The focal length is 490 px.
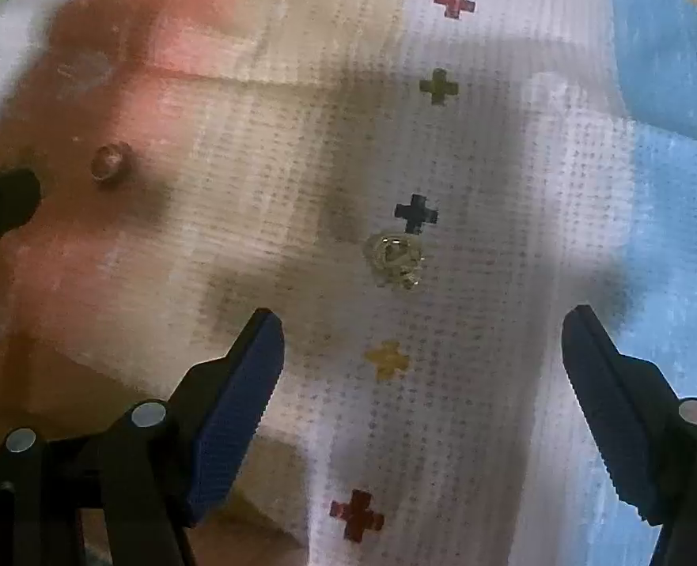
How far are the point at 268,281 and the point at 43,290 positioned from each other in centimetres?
10.6

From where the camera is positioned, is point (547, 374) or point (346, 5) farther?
point (346, 5)

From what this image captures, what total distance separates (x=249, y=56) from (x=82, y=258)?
118 millimetres

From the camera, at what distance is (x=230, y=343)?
176mm

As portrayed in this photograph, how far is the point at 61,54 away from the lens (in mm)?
218

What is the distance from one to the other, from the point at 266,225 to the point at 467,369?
91mm

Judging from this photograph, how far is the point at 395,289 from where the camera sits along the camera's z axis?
0.569ft

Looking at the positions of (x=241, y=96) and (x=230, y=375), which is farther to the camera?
(x=241, y=96)

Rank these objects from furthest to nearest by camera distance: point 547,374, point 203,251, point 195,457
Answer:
1. point 203,251
2. point 547,374
3. point 195,457

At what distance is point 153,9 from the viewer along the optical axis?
0.22 meters

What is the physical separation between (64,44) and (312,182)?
17.9 centimetres

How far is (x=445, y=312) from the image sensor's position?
16.8 centimetres

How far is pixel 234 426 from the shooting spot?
0.305 ft

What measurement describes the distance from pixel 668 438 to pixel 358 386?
4.37 inches

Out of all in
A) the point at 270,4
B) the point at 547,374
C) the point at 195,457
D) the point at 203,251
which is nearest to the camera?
the point at 195,457

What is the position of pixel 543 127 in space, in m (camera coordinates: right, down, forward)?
(0.076, -0.060, 0.174)

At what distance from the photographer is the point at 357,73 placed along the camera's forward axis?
0.19m

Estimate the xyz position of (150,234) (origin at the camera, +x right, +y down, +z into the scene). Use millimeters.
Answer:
(-82, -17, 189)

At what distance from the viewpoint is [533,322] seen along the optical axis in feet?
0.53

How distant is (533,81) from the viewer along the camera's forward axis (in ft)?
0.57

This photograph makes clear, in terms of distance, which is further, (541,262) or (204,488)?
(541,262)

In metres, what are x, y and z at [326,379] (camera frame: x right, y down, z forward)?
(-0.008, 0.034, 0.169)
